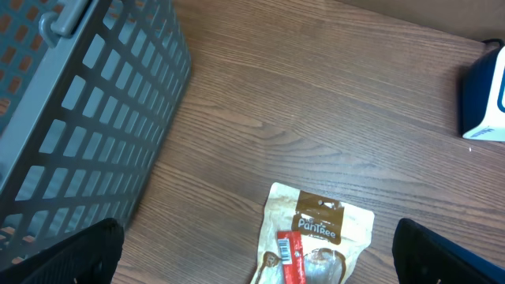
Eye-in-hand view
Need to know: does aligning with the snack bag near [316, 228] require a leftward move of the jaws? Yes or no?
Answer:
No
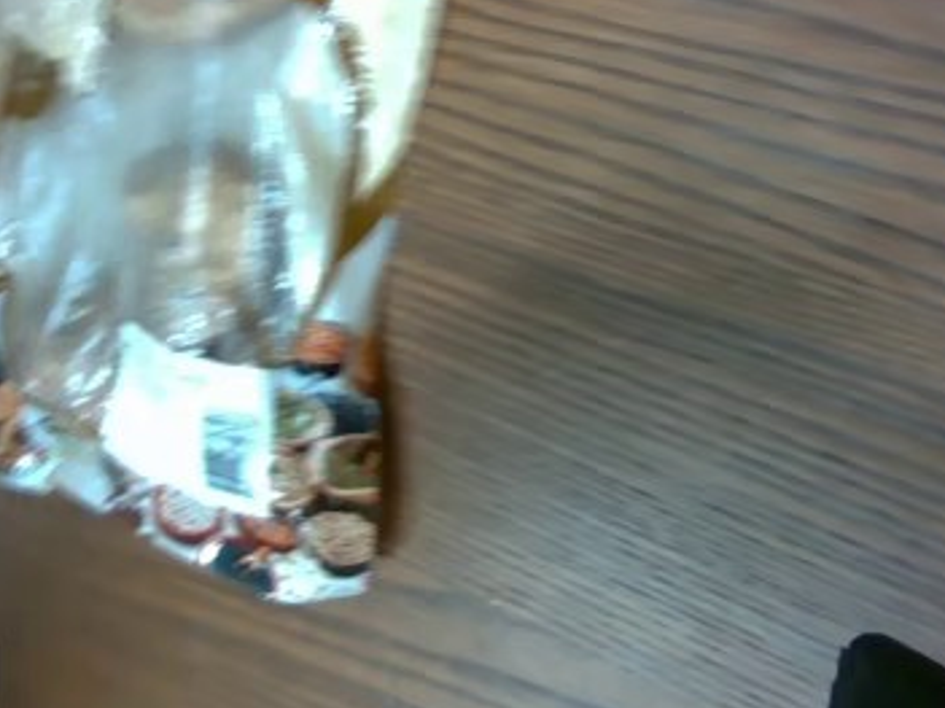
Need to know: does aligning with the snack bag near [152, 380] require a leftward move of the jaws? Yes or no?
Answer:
Yes
